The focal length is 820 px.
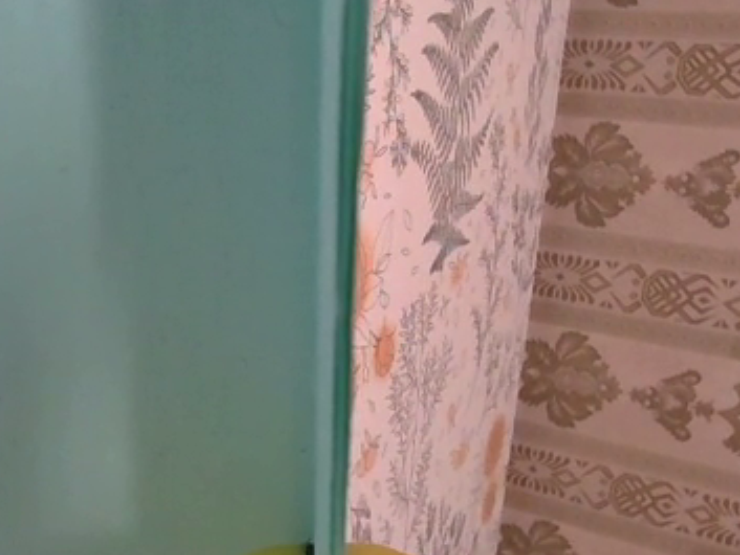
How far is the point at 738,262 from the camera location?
52.0 cm

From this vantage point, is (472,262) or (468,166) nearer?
(468,166)

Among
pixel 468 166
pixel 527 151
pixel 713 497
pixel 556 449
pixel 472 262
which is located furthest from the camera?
pixel 556 449

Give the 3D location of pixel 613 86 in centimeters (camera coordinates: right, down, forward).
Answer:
(15.6, -12.3, 53.8)

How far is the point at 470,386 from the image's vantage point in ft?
1.492

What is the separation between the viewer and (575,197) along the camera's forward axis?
1.830ft

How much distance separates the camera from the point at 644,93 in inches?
20.87

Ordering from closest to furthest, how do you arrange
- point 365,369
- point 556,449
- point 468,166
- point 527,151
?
point 365,369 < point 468,166 < point 527,151 < point 556,449

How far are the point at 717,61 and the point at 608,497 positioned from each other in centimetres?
29.4

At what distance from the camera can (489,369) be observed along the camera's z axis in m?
0.484

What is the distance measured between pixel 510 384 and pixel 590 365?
0.228 feet

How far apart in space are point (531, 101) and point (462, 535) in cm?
25.6

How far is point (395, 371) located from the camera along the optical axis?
35.3 cm

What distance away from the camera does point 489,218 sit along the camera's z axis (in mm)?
435

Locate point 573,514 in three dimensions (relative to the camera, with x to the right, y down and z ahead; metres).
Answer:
(0.143, 0.167, 0.588)

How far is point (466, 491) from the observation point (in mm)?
486

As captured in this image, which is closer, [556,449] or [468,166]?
[468,166]

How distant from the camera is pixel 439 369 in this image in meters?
0.403

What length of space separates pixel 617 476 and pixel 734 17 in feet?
0.995

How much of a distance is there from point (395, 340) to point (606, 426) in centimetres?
27.9

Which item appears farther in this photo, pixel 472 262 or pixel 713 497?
pixel 713 497

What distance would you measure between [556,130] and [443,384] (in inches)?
8.91

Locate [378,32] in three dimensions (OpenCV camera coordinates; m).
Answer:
(0.003, -0.085, 0.286)
